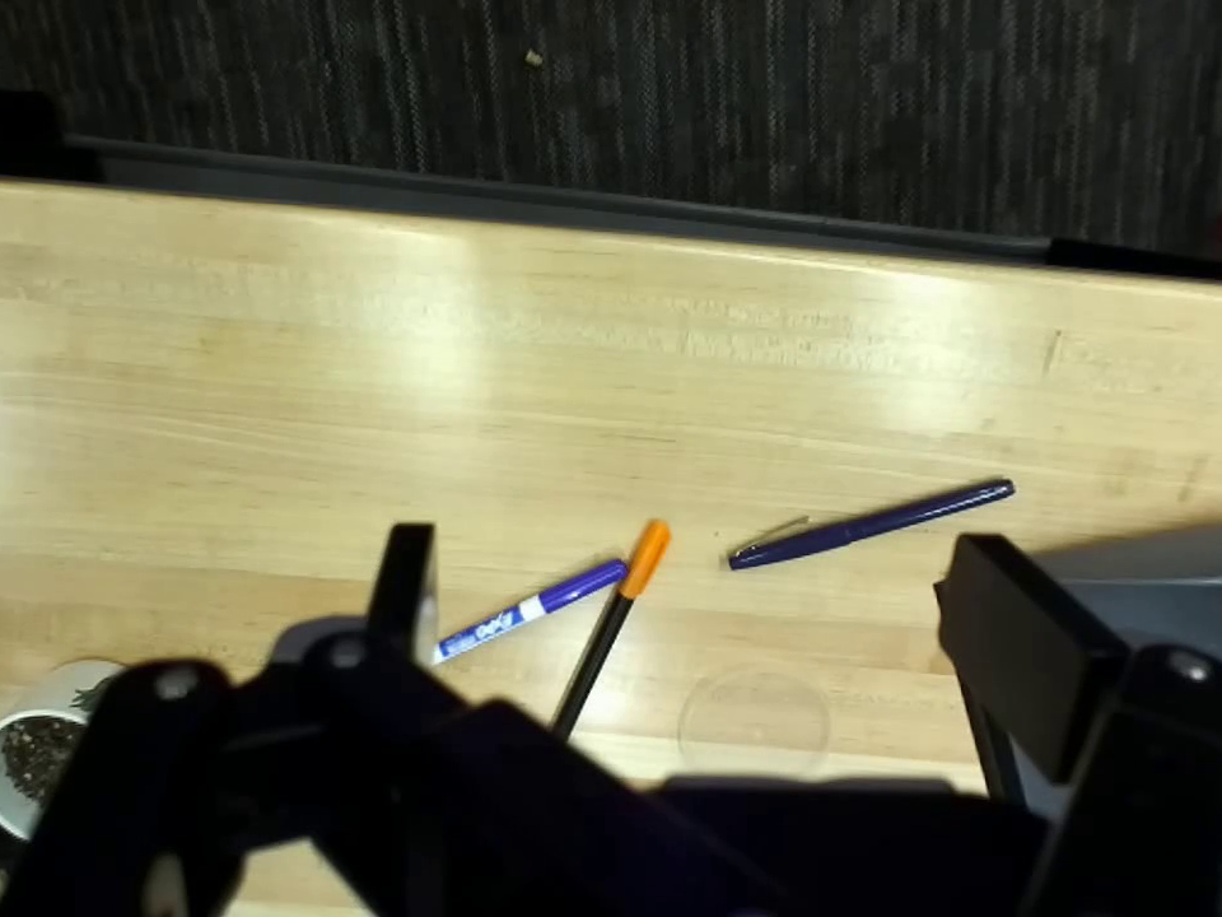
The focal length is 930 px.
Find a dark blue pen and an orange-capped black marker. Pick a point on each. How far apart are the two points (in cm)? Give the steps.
Dark blue pen: at (831, 536), depth ≈ 45.9 cm
Orange-capped black marker: at (656, 536), depth ≈ 46.2 cm
Gap in the image plane ≈ 8.6 cm
Depth gap = 46.2 − 45.9 = 0.3 cm
Distance = √(gap in the image plane² + depth gap²) = √(8.6² + 0.3²) = 8.6 cm
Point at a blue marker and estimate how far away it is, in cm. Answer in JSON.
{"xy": [605, 575], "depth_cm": 46.6}
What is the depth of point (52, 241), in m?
0.433
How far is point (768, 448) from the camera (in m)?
0.454
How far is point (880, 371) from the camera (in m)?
0.443
